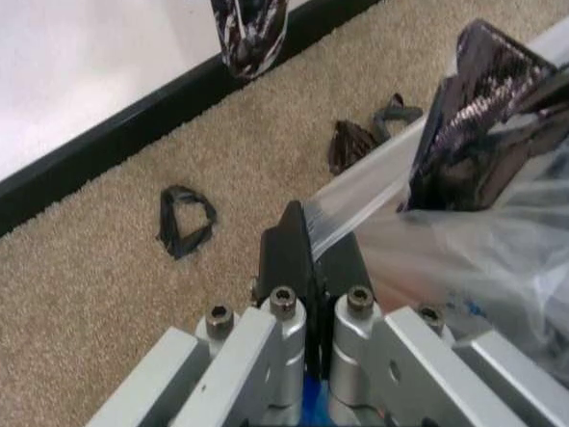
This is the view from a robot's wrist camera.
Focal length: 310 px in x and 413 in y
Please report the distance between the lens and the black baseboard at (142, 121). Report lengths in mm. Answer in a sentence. The camera is separated from the black baseboard at (142, 121) by 337 millimetres.
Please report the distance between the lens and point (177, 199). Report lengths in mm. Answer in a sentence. The camera is separated from point (177, 199) by 347 millimetres.
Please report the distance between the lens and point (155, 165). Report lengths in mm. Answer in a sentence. The camera is separated from point (155, 165) by 358 millimetres.
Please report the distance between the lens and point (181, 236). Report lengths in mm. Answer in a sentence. The camera is separated from point (181, 236) by 337 millimetres.
